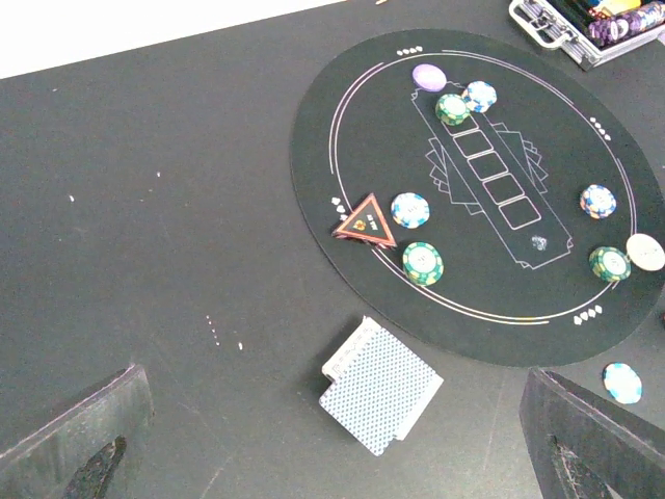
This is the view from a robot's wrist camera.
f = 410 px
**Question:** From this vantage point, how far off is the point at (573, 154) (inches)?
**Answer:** About 21.1 in.

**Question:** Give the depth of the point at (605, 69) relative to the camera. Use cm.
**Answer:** About 62.5 cm.

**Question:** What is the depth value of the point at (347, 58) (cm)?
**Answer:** About 54.3 cm.

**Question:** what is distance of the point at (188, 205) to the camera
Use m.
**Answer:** About 0.421 m.

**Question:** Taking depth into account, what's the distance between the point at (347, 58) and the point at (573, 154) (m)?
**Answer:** About 0.325 m.

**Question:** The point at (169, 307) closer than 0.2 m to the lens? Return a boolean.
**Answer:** False

